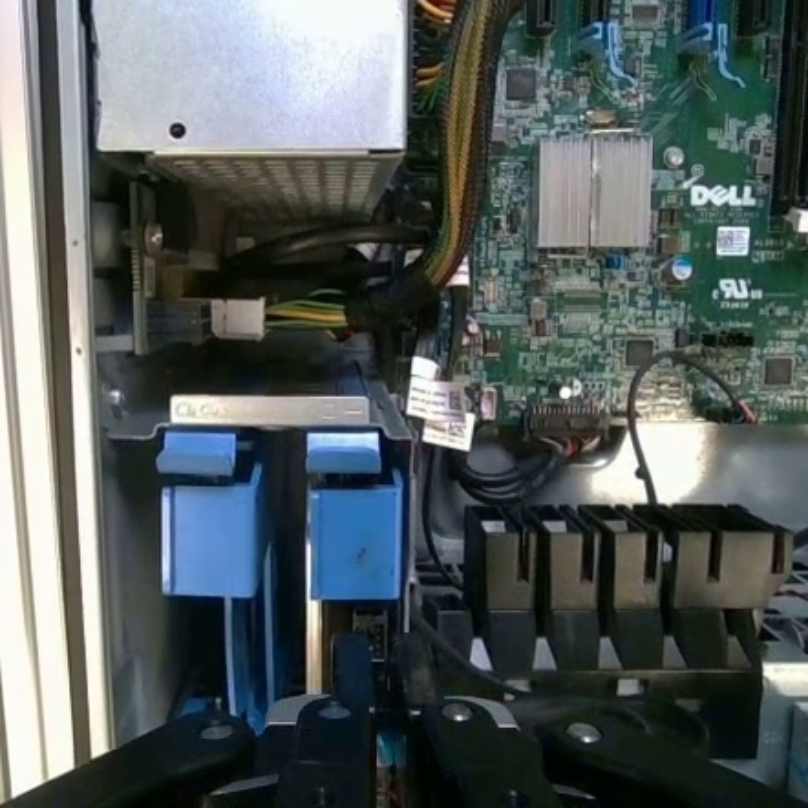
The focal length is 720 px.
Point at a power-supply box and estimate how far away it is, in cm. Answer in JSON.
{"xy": [253, 41], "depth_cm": 14.0}
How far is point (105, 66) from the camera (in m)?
0.141
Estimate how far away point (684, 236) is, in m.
0.285
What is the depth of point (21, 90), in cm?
30.3
